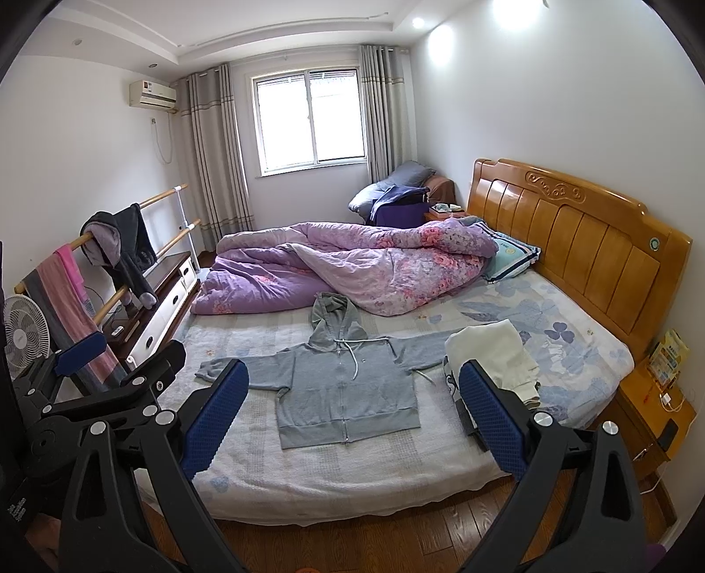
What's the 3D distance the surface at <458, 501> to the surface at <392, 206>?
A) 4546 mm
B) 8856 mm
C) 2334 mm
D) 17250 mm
C) 2334 mm
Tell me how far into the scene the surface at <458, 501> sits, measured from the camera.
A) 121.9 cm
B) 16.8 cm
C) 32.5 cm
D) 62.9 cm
D) 62.9 cm
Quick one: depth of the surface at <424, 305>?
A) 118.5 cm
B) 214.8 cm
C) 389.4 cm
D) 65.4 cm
A) 118.5 cm
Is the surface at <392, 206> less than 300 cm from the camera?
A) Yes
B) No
A) Yes
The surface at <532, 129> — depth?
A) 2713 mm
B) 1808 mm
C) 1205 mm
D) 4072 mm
C) 1205 mm
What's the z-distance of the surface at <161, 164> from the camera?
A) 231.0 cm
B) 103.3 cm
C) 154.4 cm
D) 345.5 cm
A) 231.0 cm
